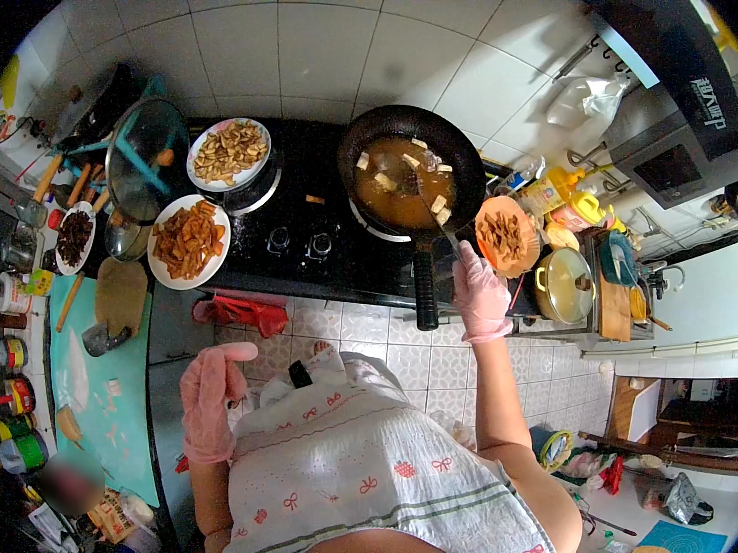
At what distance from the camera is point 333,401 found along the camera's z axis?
1.109ft

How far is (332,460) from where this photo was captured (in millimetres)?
236

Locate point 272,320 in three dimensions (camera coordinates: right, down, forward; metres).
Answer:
(-0.393, 0.173, 1.094)

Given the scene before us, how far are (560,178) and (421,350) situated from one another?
113.2cm

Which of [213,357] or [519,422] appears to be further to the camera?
[519,422]

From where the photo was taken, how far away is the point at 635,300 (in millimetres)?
961

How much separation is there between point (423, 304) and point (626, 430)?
316.4 centimetres

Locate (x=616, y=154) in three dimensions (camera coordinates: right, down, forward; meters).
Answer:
(0.604, -0.312, 0.450)

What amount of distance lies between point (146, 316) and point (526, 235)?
111.6cm

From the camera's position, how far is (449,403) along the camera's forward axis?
1.466 m

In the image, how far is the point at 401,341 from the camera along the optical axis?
1511 millimetres

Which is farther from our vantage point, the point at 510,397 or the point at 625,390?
the point at 625,390

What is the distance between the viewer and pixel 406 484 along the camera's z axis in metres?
0.194

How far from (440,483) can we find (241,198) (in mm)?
650

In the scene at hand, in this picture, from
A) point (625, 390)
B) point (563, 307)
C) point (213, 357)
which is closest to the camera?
point (213, 357)

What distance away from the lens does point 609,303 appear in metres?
0.880

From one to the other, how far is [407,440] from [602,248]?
4.095 ft

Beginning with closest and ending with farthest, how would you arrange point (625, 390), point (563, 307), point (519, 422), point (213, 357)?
1. point (213, 357)
2. point (519, 422)
3. point (563, 307)
4. point (625, 390)

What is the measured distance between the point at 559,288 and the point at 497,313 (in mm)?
607

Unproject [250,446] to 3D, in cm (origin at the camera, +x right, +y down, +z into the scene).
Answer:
(-14.0, 19.5, 26.5)

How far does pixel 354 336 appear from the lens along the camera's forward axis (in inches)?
57.37

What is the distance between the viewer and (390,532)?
15.1cm
